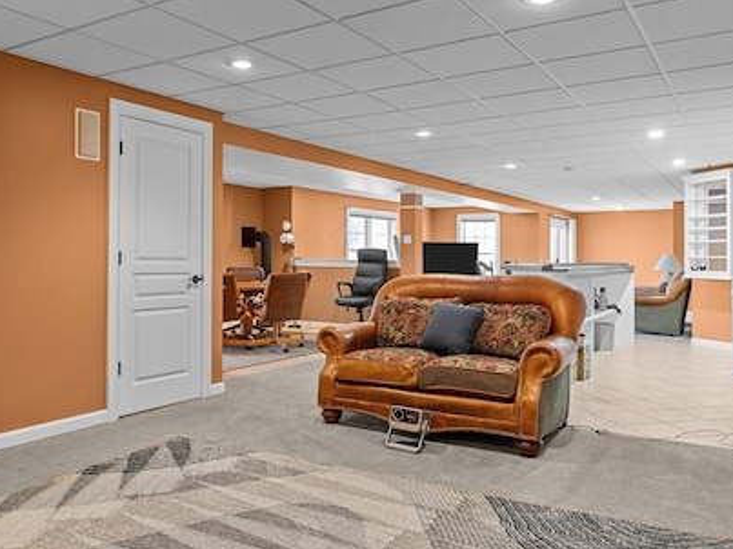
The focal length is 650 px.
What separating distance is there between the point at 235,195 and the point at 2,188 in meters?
7.59

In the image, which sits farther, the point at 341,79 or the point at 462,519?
the point at 341,79

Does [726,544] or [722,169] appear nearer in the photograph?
[726,544]

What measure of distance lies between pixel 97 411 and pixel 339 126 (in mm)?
3215

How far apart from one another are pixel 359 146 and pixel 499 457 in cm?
415

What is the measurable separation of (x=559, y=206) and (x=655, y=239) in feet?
10.2

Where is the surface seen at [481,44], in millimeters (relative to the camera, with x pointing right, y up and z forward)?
(657, 1331, 3759)

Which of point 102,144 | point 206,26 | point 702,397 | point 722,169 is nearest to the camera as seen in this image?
point 206,26

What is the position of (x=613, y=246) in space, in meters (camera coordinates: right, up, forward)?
(6.22, 0.73, 16.75)

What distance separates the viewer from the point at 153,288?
15.8 ft

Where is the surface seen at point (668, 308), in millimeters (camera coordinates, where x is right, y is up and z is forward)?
(4306, -471, 9565)

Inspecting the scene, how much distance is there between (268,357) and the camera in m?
7.37

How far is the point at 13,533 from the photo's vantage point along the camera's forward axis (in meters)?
2.62

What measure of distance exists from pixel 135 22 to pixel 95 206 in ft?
4.90

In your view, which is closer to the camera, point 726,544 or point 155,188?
point 726,544

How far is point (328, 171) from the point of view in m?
7.83

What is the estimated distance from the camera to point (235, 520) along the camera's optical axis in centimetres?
278

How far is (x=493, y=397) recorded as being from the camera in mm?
3932

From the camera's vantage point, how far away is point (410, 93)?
16.0 ft

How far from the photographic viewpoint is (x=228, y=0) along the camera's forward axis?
308 cm

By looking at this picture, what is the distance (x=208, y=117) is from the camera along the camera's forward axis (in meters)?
5.29

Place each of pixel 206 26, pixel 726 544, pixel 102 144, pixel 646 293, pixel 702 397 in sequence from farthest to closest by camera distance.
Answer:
pixel 646 293 > pixel 702 397 > pixel 102 144 > pixel 206 26 > pixel 726 544

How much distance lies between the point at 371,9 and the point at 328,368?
240 centimetres
